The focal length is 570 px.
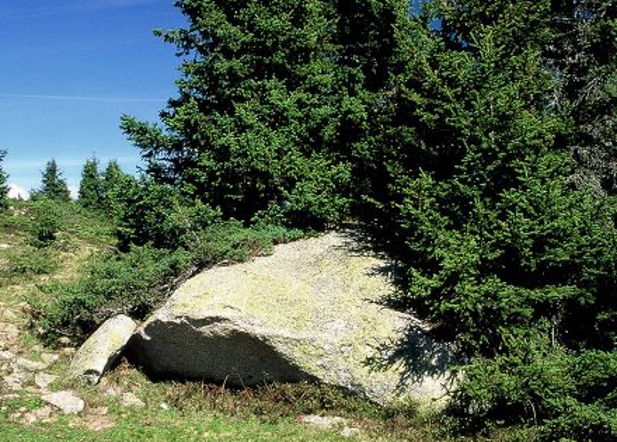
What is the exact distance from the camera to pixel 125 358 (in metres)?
16.6

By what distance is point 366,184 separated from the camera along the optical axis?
17962 mm

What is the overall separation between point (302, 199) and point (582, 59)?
1023 cm

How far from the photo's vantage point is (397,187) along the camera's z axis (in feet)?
52.6

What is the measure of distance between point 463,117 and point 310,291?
6022 millimetres

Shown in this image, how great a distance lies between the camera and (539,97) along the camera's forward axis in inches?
675

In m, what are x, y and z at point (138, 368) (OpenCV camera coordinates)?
(-4.88, 4.22, 16.44)

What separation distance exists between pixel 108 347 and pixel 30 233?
58.5 feet

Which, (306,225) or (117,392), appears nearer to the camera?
(117,392)

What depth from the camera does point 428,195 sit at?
14.5 metres

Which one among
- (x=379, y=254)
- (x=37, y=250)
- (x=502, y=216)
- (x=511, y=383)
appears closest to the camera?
(x=511, y=383)

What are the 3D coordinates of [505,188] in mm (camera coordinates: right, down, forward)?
(4840, -790, 13995)

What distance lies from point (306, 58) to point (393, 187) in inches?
311

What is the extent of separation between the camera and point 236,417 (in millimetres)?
14134

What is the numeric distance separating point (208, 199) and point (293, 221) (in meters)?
3.06

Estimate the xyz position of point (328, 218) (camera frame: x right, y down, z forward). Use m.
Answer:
(0.68, -0.09, 19.12)

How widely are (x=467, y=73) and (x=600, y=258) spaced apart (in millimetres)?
5470

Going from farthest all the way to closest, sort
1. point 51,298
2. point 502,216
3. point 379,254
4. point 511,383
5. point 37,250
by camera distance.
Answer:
point 37,250
point 51,298
point 379,254
point 502,216
point 511,383

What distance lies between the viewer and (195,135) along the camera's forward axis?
19.7m

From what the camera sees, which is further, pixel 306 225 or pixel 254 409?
pixel 306 225

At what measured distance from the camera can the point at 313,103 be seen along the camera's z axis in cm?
2027

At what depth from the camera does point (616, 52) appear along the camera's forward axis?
1844cm
